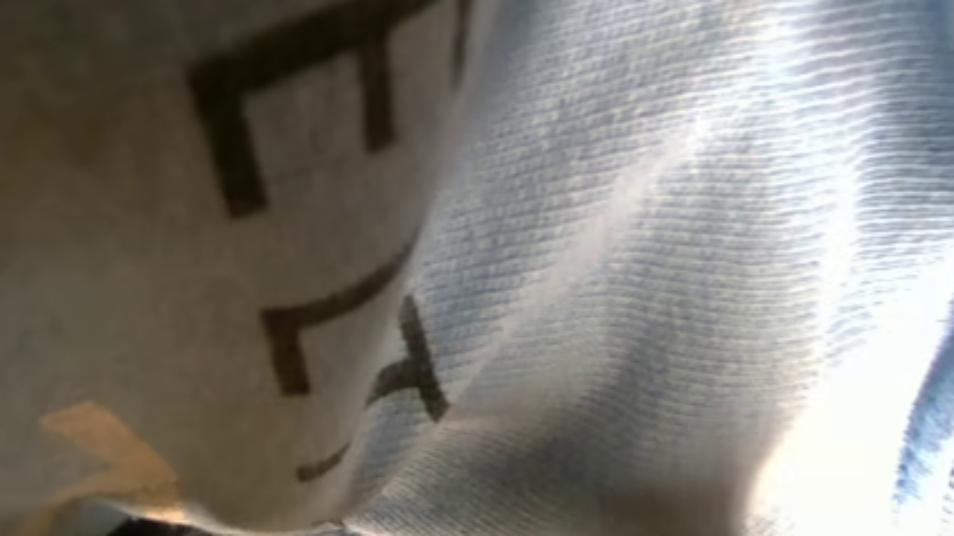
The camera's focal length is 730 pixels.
Aiming the end effector at the cloth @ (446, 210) requires, in the camera image, a move up.
